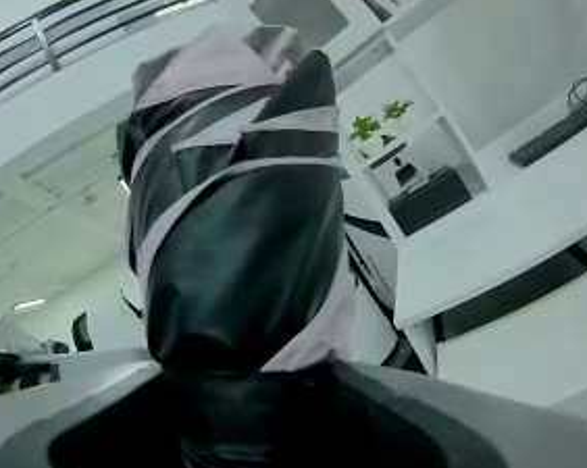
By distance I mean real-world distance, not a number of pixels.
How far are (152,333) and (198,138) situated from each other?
6.4 centimetres

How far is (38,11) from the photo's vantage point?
5.832 ft

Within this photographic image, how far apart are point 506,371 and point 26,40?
3.32m

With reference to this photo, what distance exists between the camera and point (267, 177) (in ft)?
0.31

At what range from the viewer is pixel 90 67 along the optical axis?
1.79 metres

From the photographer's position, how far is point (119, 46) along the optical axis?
6.108 ft

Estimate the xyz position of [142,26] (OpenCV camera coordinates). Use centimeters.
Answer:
(-121.9, -174.2, 210.7)

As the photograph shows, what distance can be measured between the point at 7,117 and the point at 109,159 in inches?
46.92

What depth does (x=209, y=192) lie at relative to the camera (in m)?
0.09

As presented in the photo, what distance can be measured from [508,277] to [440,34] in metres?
0.85

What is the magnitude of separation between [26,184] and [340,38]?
112.81 inches

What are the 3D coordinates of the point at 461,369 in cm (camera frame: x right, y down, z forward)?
(29.1, 23.3, 50.3)

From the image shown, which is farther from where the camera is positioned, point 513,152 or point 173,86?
point 513,152

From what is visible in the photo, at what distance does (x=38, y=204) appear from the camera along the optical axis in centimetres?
252.7

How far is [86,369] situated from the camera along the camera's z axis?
173 millimetres

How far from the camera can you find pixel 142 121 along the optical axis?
0.321 ft

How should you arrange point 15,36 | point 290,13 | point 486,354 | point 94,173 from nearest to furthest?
point 486,354
point 290,13
point 15,36
point 94,173

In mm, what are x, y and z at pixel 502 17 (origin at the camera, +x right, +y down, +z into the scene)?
(683, -659, 788)

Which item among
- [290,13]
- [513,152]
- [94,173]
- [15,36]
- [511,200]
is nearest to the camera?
[511,200]

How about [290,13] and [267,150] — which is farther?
[290,13]

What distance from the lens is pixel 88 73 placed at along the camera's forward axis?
1783mm

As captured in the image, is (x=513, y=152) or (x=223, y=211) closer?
(x=223, y=211)

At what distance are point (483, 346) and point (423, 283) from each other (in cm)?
15.7
